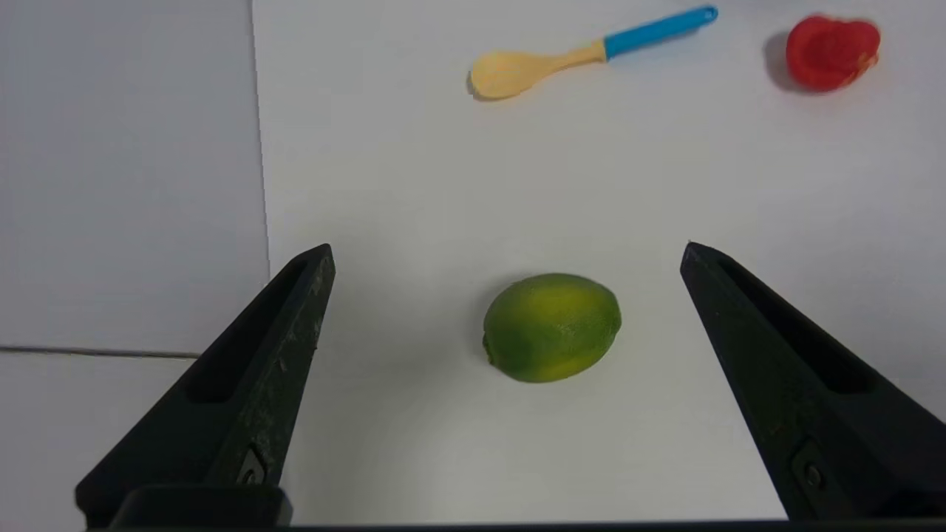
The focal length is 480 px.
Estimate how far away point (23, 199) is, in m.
0.550
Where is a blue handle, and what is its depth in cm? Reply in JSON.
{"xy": [658, 32], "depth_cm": 33.4}
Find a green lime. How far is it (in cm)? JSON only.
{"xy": [550, 326], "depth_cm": 27.0}
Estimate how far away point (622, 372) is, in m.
0.310
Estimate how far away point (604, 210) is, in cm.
33.5
